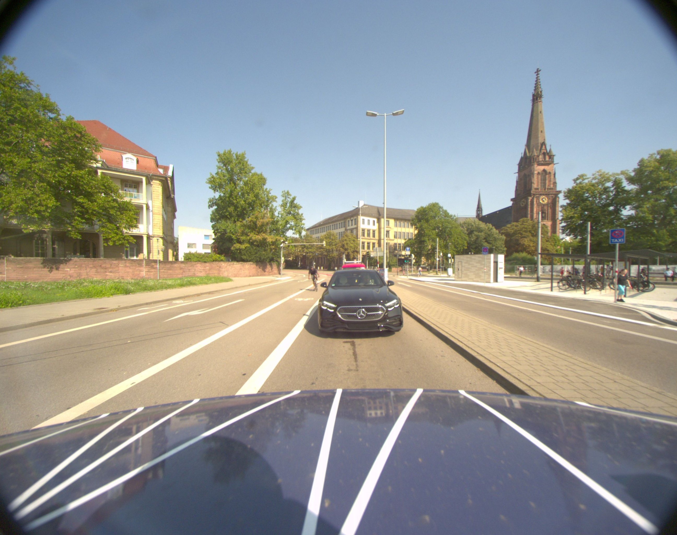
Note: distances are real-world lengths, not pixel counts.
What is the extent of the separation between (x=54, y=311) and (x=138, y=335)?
6.05 m

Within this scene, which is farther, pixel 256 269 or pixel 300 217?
pixel 300 217

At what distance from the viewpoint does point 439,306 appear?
9.62 metres

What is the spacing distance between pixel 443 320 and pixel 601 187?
205ft

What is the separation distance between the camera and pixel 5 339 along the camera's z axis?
6.08 metres

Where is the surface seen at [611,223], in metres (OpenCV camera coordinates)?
(49.63, -8.51, 43.51)

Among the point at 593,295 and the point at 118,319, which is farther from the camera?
the point at 593,295

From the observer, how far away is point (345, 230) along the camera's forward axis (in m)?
76.9

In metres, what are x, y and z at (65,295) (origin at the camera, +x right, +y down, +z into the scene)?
(-13.34, 1.25, 11.58)

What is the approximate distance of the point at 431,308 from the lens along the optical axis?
28.1 ft

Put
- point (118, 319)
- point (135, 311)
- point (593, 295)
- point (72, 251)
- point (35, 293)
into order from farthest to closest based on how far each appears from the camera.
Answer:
1. point (72, 251)
2. point (593, 295)
3. point (35, 293)
4. point (135, 311)
5. point (118, 319)

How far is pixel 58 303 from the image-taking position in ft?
32.9

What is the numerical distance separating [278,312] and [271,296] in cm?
571

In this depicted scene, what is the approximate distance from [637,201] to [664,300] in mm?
43089

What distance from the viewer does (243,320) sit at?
7728 mm

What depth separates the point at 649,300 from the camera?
41.0ft

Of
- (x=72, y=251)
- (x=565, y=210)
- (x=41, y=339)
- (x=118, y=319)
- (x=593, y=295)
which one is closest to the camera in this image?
(x=41, y=339)

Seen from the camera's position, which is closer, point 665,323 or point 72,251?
point 665,323

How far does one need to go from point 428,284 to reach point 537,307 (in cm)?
1246

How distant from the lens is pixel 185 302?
492 inches

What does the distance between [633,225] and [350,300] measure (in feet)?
198

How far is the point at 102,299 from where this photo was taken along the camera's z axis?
1164 cm

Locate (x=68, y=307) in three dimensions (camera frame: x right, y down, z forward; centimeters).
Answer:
(-1127, 153, 986)
